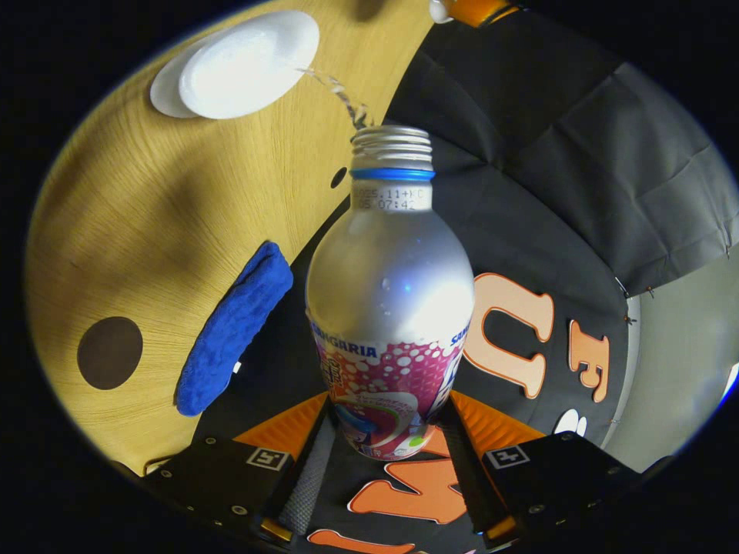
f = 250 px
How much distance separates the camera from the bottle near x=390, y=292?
70 millimeters
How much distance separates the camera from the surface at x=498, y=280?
588 millimeters
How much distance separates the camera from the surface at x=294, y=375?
429 millimeters
